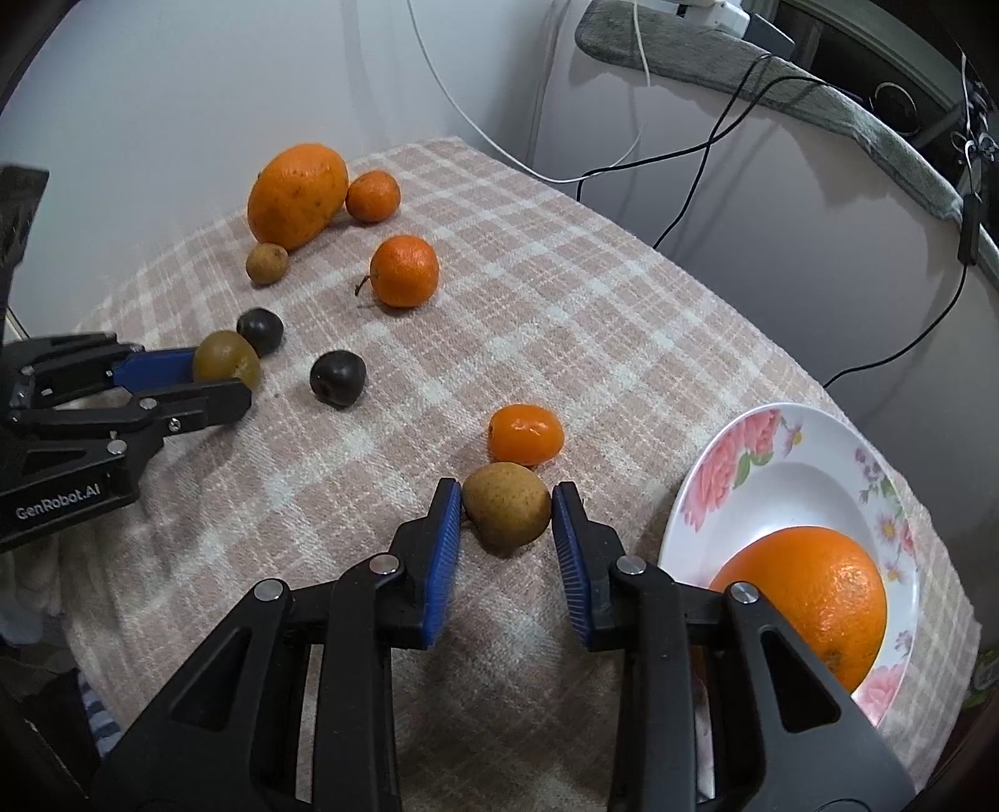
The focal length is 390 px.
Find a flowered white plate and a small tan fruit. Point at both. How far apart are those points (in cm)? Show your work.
Flowered white plate: pixel (785, 463), depth: about 14.0 cm
Small tan fruit: pixel (507, 503), depth: about 11.3 cm
Gap across the image: about 12.8 cm
Depth gap = 14.0 - 11.3 = 2.7 cm
Distance = sqrt(gap across the image^2 + depth gap^2) = sqrt(12.8^2 + 2.7^2) = 13.1 cm
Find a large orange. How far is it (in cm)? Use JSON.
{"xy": [300, 190], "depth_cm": 17.4}
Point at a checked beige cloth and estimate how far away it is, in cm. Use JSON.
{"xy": [553, 308], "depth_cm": 20.1}
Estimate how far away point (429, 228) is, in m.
0.234
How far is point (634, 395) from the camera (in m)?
0.176
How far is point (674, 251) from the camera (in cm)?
39.9
